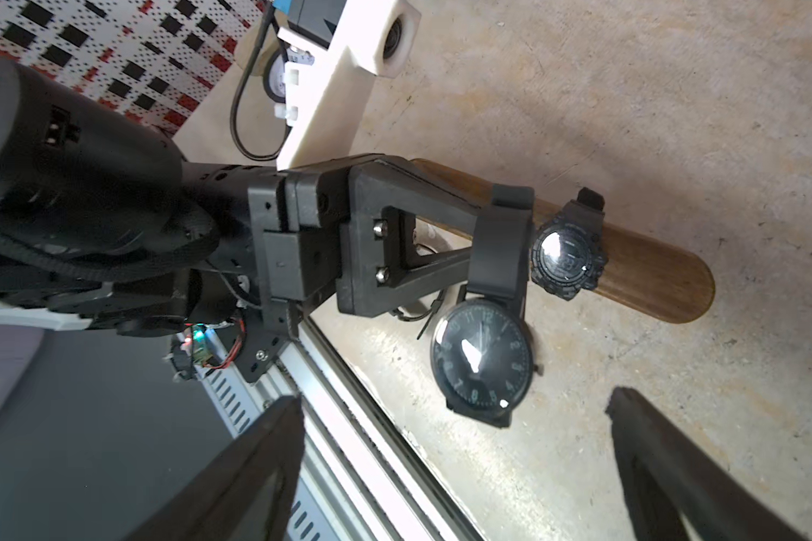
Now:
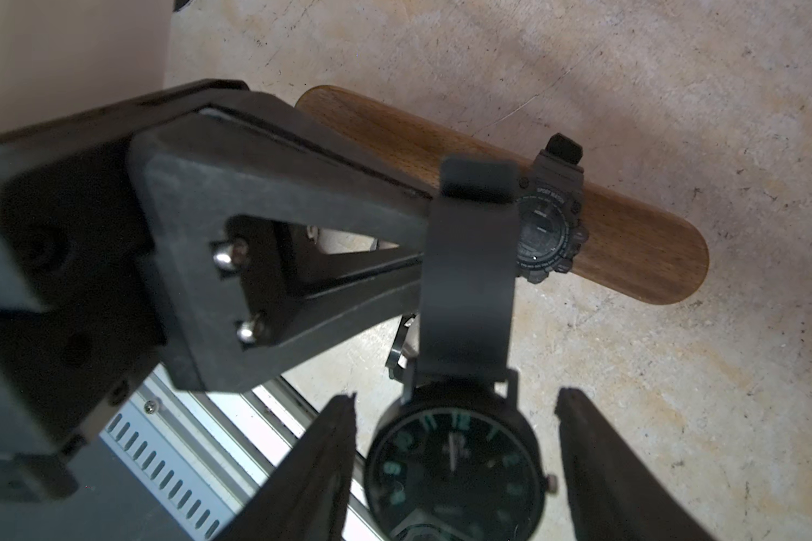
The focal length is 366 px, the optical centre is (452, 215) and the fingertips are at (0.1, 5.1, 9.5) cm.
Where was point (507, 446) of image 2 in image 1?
[513, 336]
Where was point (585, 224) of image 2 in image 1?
[607, 254]
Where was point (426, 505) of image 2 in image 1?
[463, 373]
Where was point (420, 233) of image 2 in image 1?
[473, 223]
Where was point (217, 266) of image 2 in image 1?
[374, 233]
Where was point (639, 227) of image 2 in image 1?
[650, 257]
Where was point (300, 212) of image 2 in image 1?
[417, 208]
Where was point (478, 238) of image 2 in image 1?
[504, 219]
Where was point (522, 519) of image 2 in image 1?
[519, 387]
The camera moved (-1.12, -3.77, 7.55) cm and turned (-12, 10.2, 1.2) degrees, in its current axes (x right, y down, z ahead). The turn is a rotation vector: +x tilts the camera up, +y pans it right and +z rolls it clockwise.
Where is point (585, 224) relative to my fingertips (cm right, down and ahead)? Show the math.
In image 1: (607, 254)
Lens distortion: small
With the camera's turn undone = (607, 254) rotated by (12, -10.2, -1.2) degrees = (535, 174)
Parallax in x = 535 − 585 = -50 px
Pixels from centre = 535 − 452 = 83 px
Depth = (focal length × move right − pixels from centre × move ahead) / parallax = (366 × (-1.12) − 83 × 7.55) / (-50) = (-409.92 − 626.65) / (-50) = -1036.57 / (-50) = 20.7 cm
Right of the camera = (x − centre x) × depth / focal length = (585 − 452) × 20.7 / 366 = 7.5 cm
Down from the camera = (y − centre y) × depth / focal length = (224 − 215) × 20.7 / 366 = 0.5 cm
From the fingertips = (right, down, depth) − fingertips = (7.5, 0.5, 20.7) − (0.1, 5.1, 9.5) = (7.4, -4.6, 11.2) cm
Would closing now pinch that exact spot? no
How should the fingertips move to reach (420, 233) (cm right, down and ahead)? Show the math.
In image 1: (473, 223)
Lens distortion: small
With the camera's turn undone = (473, 223) rotated by (12, -10.2, -1.2) degrees = (407, 145)
Parallax in y = 145 − 233 = -88 px
Pixels from centre = 145 − 215 = -70 px
Depth = (focal length × move down − pixels from centre × move ahead) / parallax = (366 × (-3.77) − (-70) × 7.55) / (-88) = (-1379.82 − (-528.5)) / (-88) = -851.32 / (-88) = 9.7 cm
Right of the camera = (x − centre x) × depth / focal length = (420 − 452) × 9.7 / 366 = -0.8 cm
Down from the camera = (y − centre y) × depth / focal length = (233 − 215) × 9.7 / 366 = 0.5 cm
From the fingertips = (right, down, depth) − fingertips = (-0.8, 0.5, 9.7) − (0.1, 5.1, 9.5) = (-0.9, -4.6, 0.2) cm
Would closing now pinch that exact spot? no
